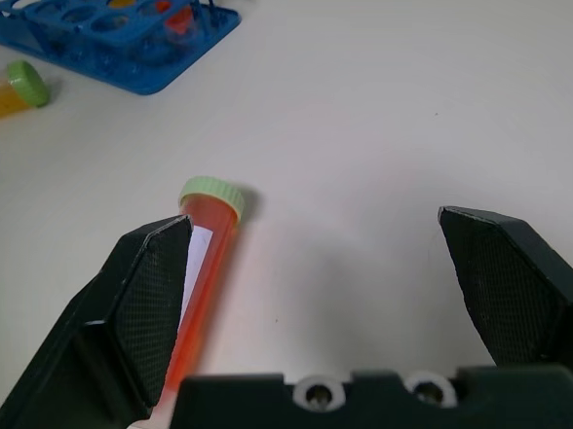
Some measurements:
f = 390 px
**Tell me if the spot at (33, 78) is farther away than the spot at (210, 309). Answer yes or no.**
yes

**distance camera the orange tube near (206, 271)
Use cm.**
17.6 centimeters

